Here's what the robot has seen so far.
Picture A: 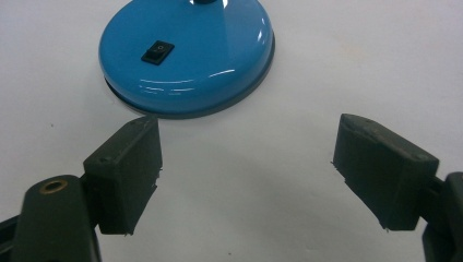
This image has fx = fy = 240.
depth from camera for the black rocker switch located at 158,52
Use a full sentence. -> The black rocker switch located at 158,52 sits about 16.6 centimeters away.
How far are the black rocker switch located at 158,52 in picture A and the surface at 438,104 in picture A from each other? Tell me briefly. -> They're about 19.8 centimeters apart.
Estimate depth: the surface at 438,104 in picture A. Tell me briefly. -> Roughly 16.3 centimeters from the viewpoint.
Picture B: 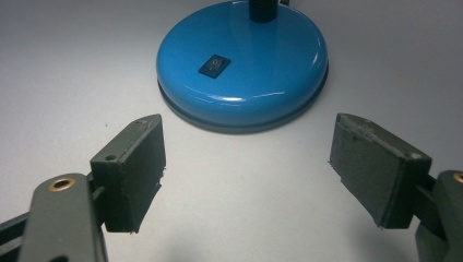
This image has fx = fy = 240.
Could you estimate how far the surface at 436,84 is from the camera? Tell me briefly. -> Estimated at 18.1 centimeters.
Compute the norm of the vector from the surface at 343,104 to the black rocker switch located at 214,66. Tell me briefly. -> Around 10.0 centimeters, point to point.
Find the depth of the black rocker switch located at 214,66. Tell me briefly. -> The depth is 17.2 centimeters.
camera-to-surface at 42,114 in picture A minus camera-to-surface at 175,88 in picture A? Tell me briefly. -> Roughly 2.4 centimeters farther from the camera.
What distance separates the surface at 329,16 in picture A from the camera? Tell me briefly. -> Close to 21.5 centimeters.
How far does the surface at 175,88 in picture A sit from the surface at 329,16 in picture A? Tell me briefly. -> They're about 15.8 centimeters apart.
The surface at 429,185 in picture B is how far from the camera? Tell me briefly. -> I'd say 6.8 centimeters.
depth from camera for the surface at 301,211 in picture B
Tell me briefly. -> About 13.7 centimeters.
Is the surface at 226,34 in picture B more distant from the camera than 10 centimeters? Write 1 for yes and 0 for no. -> 1
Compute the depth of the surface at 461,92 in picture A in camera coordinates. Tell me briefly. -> Its depth is about 16.7 centimeters.
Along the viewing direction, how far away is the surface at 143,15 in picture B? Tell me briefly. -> About 26.7 centimeters.
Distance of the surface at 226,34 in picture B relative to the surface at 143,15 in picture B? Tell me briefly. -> Roughly 13.0 centimeters.
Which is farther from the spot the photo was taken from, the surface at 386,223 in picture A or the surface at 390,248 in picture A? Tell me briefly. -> I'd go with the surface at 390,248 in picture A.
